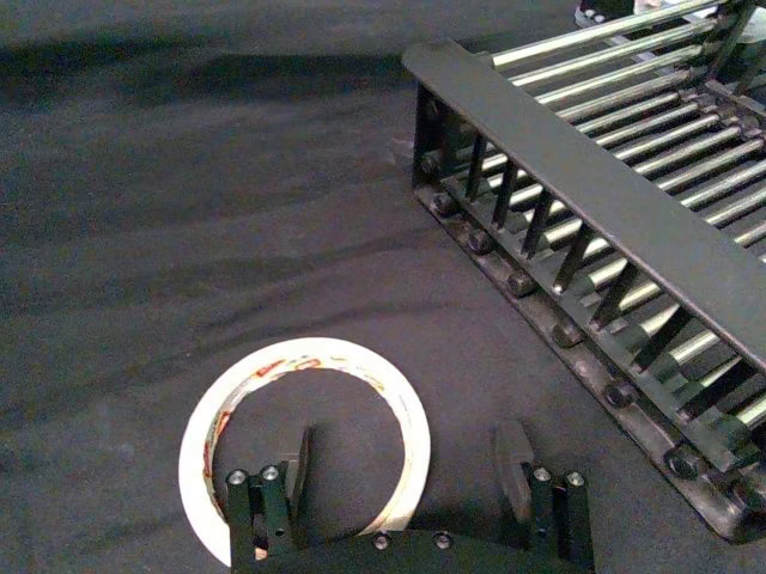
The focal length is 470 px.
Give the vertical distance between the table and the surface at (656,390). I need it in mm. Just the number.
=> 21
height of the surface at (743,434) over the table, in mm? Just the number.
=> 22
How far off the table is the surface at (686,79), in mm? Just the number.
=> 25
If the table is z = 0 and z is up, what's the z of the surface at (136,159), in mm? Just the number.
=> 0
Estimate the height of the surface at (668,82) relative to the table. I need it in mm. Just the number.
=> 27
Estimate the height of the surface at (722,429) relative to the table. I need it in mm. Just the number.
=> 22
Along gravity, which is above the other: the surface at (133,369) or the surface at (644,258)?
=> surface at (644,258)
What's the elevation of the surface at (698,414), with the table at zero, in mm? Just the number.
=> 26
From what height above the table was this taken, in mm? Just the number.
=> 182
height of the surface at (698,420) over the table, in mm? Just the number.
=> 23
